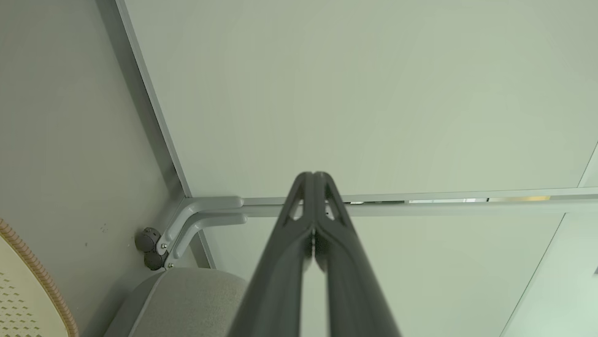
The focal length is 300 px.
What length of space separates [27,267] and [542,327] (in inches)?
67.49

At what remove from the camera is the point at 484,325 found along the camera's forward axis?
123.3cm

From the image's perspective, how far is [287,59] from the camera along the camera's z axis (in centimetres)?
68.8

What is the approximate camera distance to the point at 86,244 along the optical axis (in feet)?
2.07

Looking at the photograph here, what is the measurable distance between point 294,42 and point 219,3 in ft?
0.58

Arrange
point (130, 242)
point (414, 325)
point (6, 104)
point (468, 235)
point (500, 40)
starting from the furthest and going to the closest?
point (414, 325)
point (468, 235)
point (130, 242)
point (500, 40)
point (6, 104)

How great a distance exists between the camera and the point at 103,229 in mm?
677

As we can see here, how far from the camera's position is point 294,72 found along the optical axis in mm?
703

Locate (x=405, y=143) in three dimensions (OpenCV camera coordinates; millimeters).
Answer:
(284, -66, 789)

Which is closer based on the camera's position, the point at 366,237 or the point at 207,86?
the point at 207,86

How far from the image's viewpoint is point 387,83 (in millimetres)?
701

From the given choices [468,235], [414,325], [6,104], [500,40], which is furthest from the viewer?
[414,325]

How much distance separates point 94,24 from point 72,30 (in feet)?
0.22

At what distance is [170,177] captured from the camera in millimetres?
958

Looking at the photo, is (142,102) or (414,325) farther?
(414,325)

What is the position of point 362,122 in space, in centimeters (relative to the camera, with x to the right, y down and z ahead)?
(16.5, -11.9, 76.3)

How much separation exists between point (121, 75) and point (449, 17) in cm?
78.0

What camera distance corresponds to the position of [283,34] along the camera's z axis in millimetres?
658

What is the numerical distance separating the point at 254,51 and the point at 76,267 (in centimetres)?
59.0

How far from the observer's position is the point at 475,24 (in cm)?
61.5

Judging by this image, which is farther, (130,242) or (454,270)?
(454,270)

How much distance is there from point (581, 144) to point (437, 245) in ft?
1.61

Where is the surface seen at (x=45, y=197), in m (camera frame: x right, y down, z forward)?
(-0.462, 0.053, 0.541)
